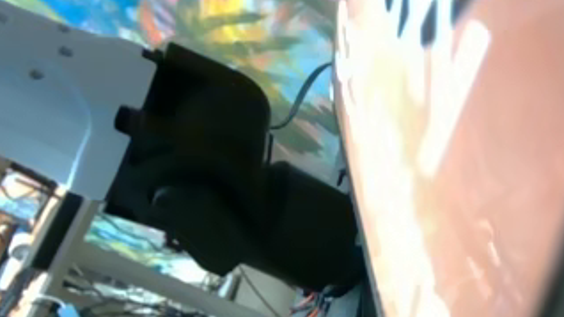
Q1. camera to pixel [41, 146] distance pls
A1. Somewhere near 25.9 centimetres.

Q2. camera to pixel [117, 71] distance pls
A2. Somewhere near 27.7 centimetres.

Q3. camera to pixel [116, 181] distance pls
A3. Somewhere near 26.7 centimetres.

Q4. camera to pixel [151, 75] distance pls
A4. Somewhere near 28.5 centimetres.

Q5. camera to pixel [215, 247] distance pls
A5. Somewhere near 29.3 centimetres.

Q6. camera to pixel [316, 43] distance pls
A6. Somewhere near 115.0 centimetres.

